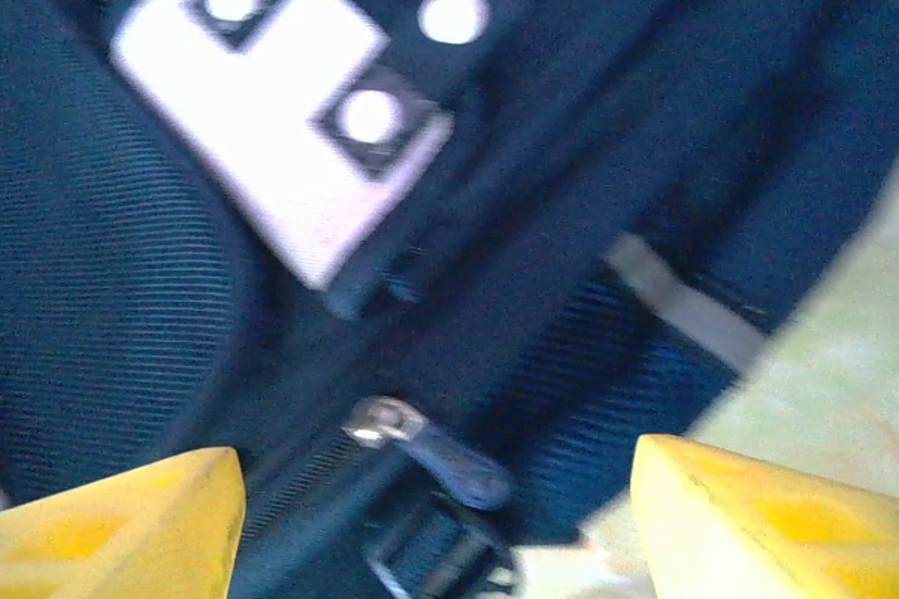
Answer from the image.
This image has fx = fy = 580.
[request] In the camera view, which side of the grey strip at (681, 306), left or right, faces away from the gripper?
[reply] Right
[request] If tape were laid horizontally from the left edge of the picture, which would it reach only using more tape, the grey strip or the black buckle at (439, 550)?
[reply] The grey strip
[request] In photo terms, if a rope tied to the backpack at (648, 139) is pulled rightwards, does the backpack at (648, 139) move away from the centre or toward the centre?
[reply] Away from the centre
